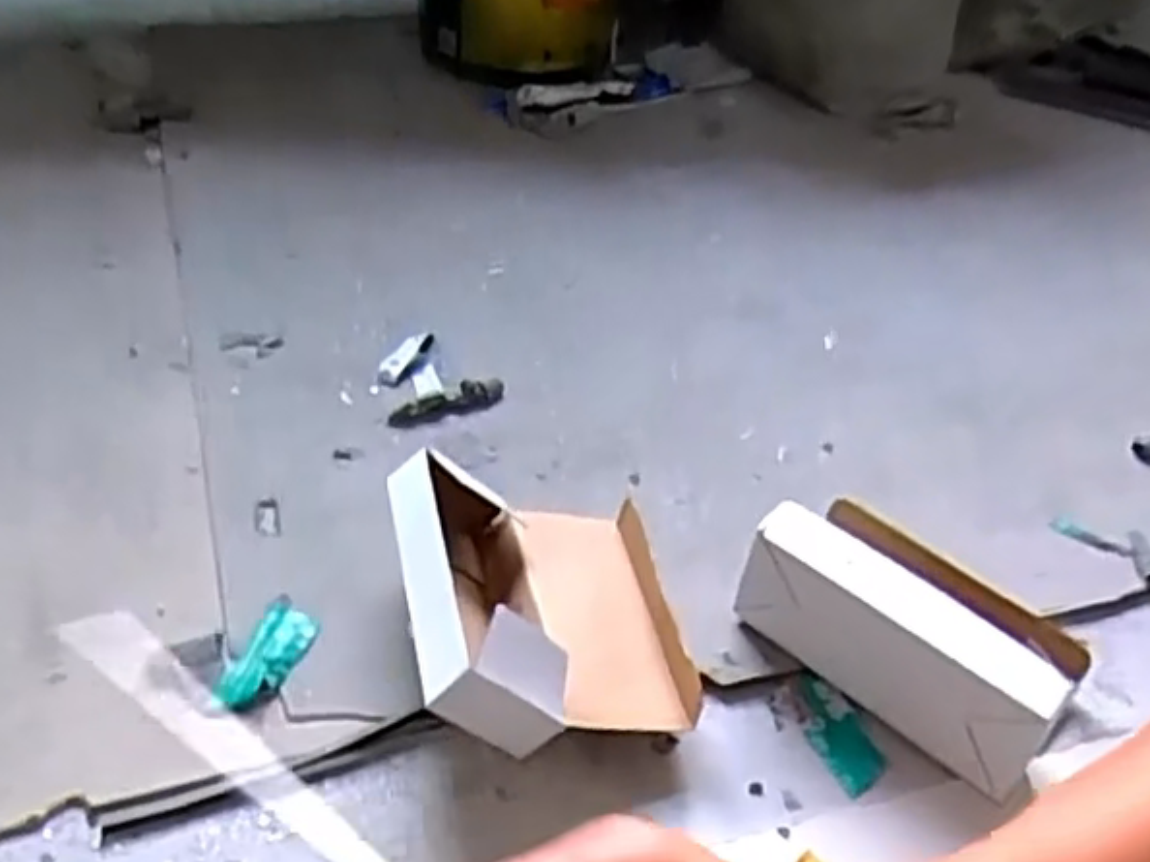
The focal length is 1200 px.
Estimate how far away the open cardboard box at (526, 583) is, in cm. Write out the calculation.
Edges: (417, 671), (697, 671)
Real span: about 19.7 cm
Span in the image = 697 - 417 = 280 px
Depth = focal length * real span / span in the image = 1200 * 19.7 / 280 = 84.4 cm
